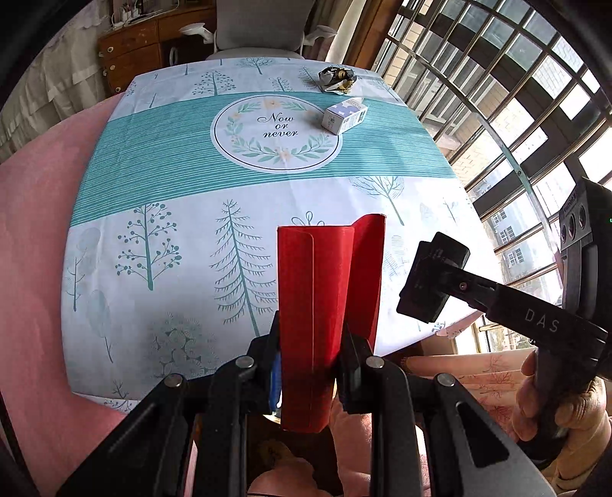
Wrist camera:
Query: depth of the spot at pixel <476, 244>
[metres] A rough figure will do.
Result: 0.32 m.
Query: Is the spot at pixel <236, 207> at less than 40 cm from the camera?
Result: Yes.
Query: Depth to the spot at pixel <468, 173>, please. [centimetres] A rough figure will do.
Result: 201 cm.
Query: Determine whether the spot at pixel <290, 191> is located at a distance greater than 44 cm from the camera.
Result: No.
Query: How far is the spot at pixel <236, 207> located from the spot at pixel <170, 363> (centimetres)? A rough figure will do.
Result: 18 cm.
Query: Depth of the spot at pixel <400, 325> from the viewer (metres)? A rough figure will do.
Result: 0.24 m.
